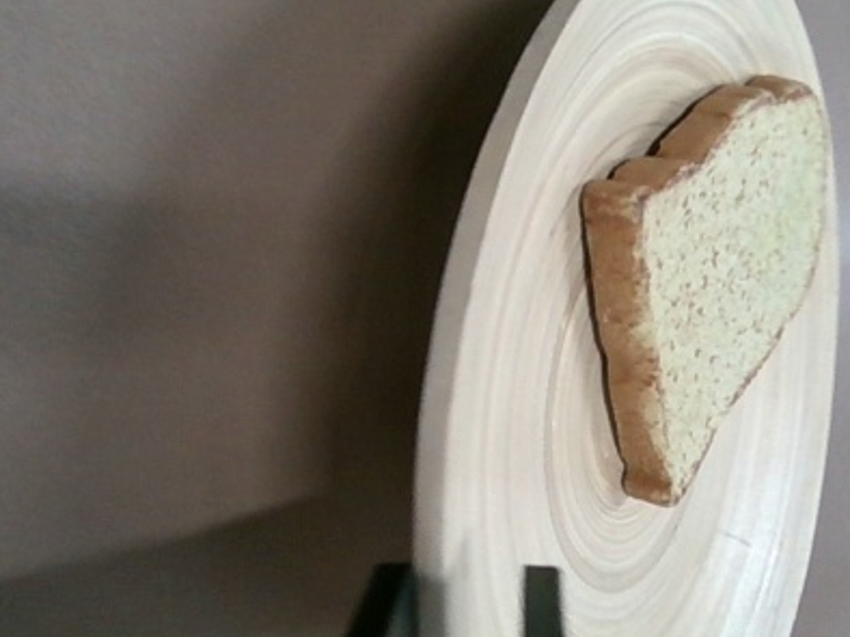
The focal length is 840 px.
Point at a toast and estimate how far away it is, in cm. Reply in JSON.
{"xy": [717, 288], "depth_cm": 27.5}
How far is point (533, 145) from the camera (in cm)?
17.5
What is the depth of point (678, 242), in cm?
24.4
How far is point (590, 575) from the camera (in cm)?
26.1
